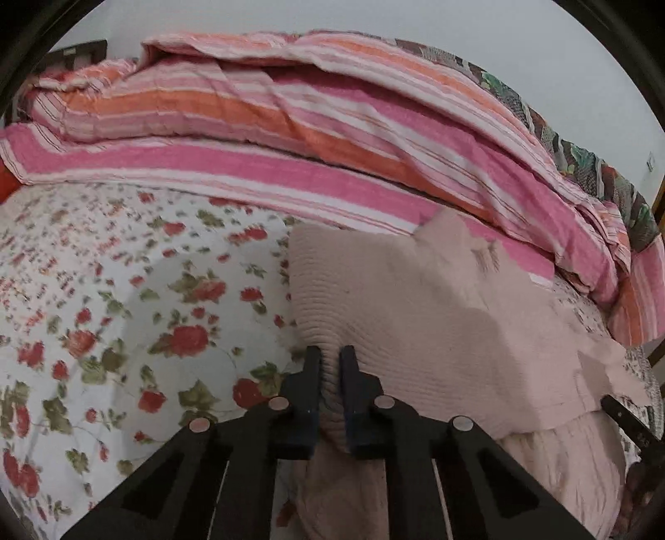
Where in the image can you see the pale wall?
[415,16]

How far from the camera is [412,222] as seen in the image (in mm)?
269

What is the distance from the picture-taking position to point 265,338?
136 millimetres

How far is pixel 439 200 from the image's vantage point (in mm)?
317

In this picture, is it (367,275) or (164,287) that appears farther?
(367,275)

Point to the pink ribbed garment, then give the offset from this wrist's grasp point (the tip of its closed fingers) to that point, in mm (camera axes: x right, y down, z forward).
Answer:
(415, 315), offset (60, -16, 38)

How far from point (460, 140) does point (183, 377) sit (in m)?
0.352

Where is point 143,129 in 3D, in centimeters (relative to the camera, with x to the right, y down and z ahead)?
(-27.8, -23.9, 25.1)

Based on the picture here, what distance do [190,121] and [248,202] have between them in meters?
0.175

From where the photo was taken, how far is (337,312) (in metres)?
0.138

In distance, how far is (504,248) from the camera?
10.90 inches

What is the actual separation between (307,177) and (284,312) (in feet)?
0.608

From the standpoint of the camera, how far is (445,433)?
6.6 centimetres

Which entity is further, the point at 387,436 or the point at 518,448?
the point at 518,448

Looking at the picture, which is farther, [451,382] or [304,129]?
[304,129]

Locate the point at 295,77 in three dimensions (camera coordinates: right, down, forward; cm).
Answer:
(-3.9, -25.0, 22.4)

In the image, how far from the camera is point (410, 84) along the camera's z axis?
21.0 cm

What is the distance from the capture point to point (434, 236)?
0.240 meters

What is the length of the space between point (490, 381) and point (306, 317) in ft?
0.439
